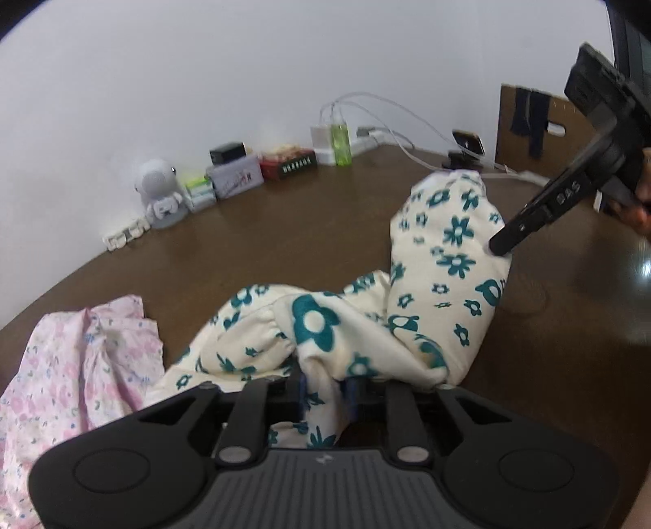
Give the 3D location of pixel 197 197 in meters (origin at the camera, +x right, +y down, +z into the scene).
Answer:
(-0.248, -0.178, 0.535)

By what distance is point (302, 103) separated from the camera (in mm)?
626

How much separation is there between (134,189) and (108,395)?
0.483 m

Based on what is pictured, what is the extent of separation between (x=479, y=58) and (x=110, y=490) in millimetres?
1463

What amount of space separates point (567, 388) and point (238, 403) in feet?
0.736

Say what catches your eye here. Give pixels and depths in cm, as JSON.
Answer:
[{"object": "crumpled pink floral garment", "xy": [81, 366], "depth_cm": 18.0}, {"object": "green bottle", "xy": [340, 142], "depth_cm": 58.6}, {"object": "brown table", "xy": [284, 236], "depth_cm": 39.7}, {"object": "stand", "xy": [467, 142], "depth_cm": 53.8}]

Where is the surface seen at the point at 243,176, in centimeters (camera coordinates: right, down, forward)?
(-16.3, -22.5, 56.3)

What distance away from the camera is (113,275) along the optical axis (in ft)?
1.346

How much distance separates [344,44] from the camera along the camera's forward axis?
1.950ft

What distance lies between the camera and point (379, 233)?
364 millimetres

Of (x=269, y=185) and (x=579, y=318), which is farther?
(x=269, y=185)

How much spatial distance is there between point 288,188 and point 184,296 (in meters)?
0.301

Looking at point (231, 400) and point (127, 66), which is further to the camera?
point (127, 66)

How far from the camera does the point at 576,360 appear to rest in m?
0.179

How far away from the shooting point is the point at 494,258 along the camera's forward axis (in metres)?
0.206

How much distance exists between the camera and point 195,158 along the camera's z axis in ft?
1.807

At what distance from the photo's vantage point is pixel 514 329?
0.218 meters

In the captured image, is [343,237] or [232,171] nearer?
[343,237]
